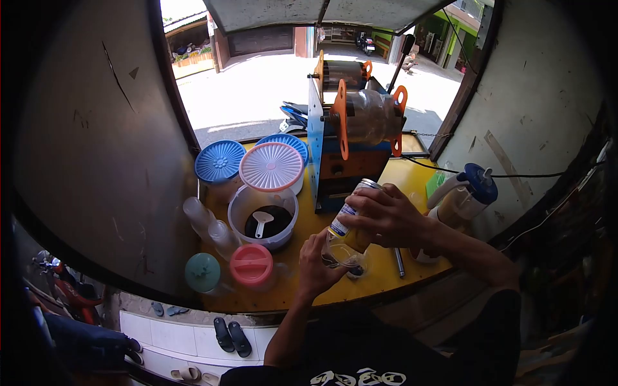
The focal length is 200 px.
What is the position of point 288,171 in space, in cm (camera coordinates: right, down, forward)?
(-8.8, -7.6, 63.1)

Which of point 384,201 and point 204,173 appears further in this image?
point 204,173

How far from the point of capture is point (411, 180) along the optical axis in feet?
3.14

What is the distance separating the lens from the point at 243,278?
47.5 cm

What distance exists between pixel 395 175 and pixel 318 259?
2.430ft

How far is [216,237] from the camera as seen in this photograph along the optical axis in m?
0.48

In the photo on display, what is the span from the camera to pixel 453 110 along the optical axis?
755 millimetres

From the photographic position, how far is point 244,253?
519 millimetres

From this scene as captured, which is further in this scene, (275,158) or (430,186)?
(430,186)

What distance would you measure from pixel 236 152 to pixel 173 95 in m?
0.33

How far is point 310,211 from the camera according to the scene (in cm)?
75.9

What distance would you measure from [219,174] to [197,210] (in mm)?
172

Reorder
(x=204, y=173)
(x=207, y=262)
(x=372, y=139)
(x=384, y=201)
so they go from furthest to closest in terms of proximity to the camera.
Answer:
(x=204, y=173), (x=207, y=262), (x=372, y=139), (x=384, y=201)

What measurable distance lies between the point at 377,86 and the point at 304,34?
5.84 m

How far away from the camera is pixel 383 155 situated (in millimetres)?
534

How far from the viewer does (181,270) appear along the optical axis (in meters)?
0.55

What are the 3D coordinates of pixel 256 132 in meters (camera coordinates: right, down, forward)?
(-0.964, -1.010, 2.995)

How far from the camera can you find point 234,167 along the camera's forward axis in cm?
64.6

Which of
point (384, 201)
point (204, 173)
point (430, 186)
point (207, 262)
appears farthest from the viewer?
point (430, 186)

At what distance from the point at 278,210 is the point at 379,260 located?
40.4cm

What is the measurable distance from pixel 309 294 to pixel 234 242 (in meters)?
0.35

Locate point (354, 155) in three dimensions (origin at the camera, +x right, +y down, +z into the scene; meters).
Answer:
(0.105, -0.110, 0.533)

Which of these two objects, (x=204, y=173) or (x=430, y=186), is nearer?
(x=204, y=173)
